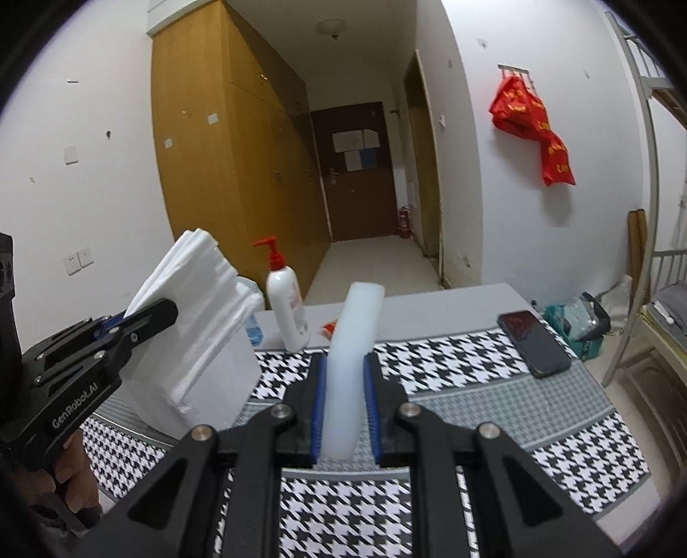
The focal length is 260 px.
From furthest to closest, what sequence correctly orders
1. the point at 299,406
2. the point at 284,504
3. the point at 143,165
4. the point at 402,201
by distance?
1. the point at 402,201
2. the point at 143,165
3. the point at 284,504
4. the point at 299,406

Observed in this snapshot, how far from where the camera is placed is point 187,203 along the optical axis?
1.360m

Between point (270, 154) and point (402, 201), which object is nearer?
point (270, 154)

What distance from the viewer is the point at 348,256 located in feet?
10.833

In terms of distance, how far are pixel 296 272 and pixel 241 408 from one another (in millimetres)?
1952

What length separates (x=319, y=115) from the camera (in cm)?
317.6

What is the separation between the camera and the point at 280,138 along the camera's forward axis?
1.996 metres

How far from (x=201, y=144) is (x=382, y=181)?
2837 millimetres

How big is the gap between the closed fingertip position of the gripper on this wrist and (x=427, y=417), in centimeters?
6.1

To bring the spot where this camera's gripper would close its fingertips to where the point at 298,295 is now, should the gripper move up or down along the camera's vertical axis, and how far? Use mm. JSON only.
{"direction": "up", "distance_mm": 31}

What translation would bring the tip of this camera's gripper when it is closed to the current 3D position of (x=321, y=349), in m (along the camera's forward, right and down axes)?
(0.325, -0.040, 0.063)

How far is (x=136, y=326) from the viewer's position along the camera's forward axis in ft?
0.386

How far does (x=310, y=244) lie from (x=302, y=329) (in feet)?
7.850

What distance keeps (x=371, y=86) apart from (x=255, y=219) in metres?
2.998

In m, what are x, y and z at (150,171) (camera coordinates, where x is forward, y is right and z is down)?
(1.200, -1.218, -0.761)

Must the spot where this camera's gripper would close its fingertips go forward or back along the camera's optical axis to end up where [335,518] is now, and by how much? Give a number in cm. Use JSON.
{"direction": "forward", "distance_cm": 5.7}

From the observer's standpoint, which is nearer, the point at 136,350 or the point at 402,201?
the point at 136,350

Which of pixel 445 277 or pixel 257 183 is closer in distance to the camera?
pixel 257 183

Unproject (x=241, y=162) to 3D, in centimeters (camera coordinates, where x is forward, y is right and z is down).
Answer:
(133.7, -60.1, -76.7)

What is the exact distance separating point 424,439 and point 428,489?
1.9 centimetres

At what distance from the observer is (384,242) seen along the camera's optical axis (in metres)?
3.618

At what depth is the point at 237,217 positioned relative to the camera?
138.5cm

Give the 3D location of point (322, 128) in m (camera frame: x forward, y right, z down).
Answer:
(3.264, -0.305, -2.363)

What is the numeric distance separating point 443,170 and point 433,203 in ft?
3.050

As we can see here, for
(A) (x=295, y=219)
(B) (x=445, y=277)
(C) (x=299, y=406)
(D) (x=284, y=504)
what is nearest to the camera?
(C) (x=299, y=406)

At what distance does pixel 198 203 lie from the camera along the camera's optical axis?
1.357 m

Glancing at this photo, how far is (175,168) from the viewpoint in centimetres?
126.0
